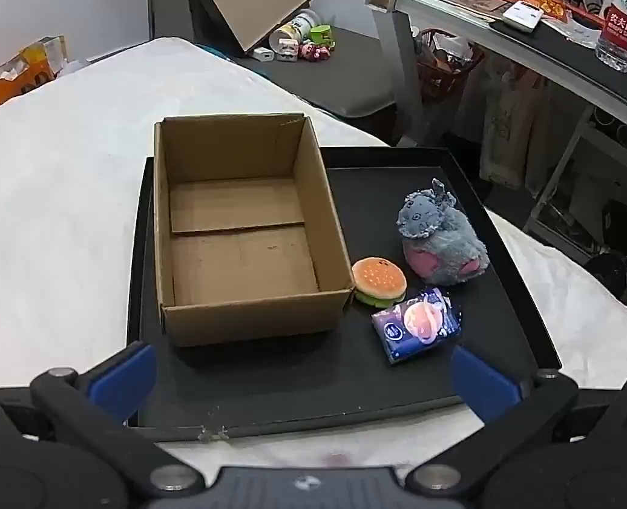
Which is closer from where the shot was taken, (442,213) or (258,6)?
(442,213)

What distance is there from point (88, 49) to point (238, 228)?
1.565m

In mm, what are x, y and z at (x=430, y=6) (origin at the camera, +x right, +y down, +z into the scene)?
(159, -330, 526)

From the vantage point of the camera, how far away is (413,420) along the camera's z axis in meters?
0.385

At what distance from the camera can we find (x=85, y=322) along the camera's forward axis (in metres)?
0.403

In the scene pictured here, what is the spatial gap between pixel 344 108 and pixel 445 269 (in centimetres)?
43.3

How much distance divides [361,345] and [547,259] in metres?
0.281

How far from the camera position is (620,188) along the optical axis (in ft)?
2.839

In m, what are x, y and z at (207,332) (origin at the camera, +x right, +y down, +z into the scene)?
(-0.088, 0.065, 0.365)

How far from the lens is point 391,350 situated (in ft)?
1.342

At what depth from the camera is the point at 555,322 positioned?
18.31 inches

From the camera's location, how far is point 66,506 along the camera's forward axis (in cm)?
4.5

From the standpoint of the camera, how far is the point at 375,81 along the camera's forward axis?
88.6cm

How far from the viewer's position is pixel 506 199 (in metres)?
1.027

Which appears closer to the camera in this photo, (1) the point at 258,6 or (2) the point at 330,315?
(2) the point at 330,315

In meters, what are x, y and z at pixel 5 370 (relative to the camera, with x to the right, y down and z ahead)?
(-0.296, 0.115, 0.352)

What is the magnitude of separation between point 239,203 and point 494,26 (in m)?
0.383

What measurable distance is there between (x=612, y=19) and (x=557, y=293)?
383mm

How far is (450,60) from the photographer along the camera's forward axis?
0.883 meters

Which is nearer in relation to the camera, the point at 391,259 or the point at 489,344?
the point at 489,344

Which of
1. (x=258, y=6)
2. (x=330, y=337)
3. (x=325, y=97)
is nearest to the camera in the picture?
(x=330, y=337)

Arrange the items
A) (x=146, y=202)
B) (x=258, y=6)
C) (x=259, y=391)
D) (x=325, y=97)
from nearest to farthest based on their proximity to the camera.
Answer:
(x=259, y=391) → (x=146, y=202) → (x=325, y=97) → (x=258, y=6)

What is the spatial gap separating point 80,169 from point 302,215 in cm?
32.9
